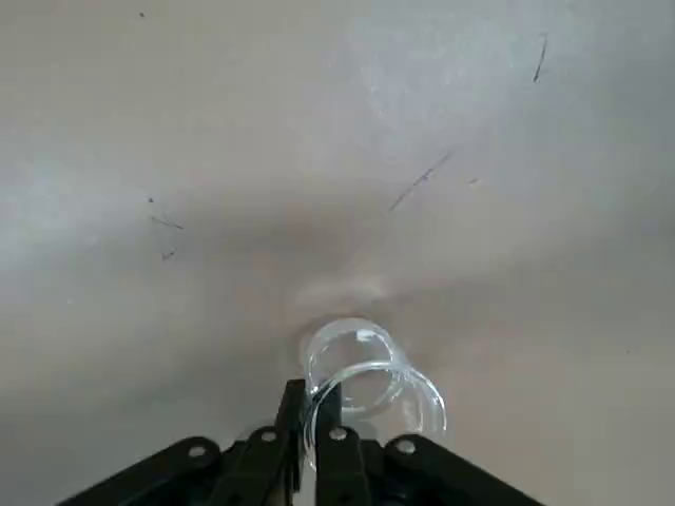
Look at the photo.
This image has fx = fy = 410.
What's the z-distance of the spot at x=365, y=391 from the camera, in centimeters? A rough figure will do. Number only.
22
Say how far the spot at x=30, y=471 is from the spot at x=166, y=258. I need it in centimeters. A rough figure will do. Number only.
15
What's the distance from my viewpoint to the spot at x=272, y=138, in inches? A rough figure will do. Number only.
8
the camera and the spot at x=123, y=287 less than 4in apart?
no
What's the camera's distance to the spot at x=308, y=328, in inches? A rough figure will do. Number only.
8
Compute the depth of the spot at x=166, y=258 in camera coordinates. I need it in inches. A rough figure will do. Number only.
8
